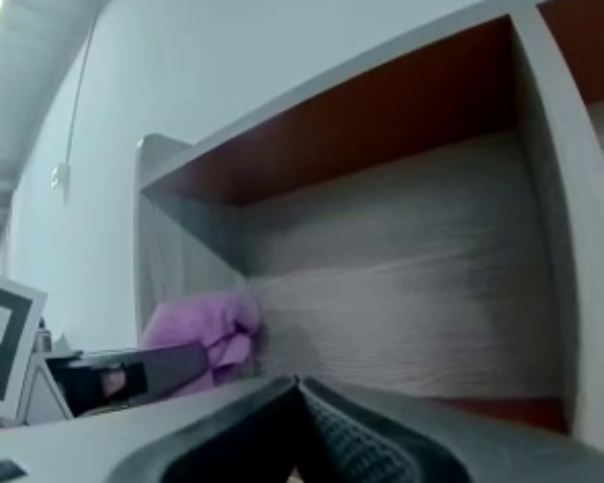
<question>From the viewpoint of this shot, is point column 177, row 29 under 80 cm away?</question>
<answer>yes</answer>
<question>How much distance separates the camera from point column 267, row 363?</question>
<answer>about 33.6 cm</answer>
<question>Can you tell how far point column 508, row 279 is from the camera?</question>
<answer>about 20.6 cm</answer>
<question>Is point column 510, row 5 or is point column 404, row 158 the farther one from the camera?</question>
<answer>point column 404, row 158</answer>
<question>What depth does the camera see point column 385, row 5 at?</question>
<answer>about 27.1 cm</answer>
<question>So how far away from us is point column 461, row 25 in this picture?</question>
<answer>about 10.7 cm</answer>
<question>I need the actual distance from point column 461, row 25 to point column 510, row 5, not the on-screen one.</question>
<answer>about 2.3 cm</answer>
